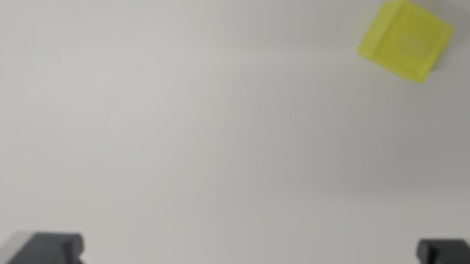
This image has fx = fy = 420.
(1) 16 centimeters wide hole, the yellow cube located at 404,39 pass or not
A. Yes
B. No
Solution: A
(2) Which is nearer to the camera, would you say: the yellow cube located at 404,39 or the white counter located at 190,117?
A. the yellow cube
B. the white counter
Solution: A
